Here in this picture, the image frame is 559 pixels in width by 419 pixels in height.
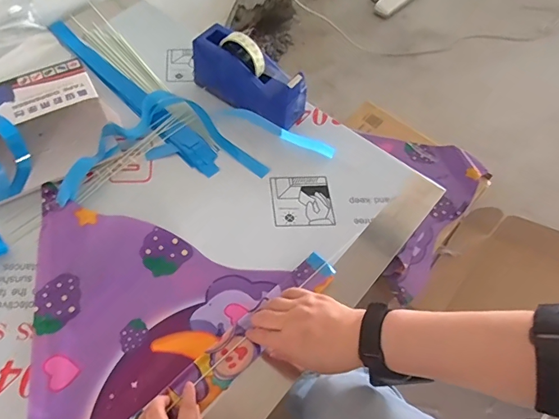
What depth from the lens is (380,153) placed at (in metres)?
0.732

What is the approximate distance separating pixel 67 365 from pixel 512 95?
1.486m

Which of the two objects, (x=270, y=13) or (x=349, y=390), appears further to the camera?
(x=270, y=13)

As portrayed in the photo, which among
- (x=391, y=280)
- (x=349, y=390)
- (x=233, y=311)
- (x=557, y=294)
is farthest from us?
(x=557, y=294)

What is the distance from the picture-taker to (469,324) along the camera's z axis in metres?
0.411

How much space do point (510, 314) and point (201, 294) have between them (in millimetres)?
363

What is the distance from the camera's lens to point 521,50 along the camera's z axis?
1.538m

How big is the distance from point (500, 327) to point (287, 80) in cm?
46.9

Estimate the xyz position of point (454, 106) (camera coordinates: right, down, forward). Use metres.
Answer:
(0.547, -0.324, 1.401)

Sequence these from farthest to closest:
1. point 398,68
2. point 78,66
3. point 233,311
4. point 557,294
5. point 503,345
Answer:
point 398,68, point 557,294, point 78,66, point 233,311, point 503,345

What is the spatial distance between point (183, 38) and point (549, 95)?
1.199 metres

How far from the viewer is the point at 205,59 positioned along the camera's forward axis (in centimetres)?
70.2

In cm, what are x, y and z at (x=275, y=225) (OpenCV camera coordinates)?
(-0.7, 2.4, 64.5)

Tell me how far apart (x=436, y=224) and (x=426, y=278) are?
0.146 m

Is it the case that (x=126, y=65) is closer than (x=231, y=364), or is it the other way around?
(x=231, y=364)

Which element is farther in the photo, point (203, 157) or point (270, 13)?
point (270, 13)

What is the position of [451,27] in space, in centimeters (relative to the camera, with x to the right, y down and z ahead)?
(60.7, -64.9, 158.5)

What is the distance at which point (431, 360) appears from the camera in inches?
16.81

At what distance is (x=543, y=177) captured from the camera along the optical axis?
1.366 metres

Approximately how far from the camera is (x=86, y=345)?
1.741ft

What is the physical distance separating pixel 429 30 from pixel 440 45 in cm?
6.6

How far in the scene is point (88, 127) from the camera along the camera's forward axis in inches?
27.91

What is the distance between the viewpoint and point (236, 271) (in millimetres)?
599
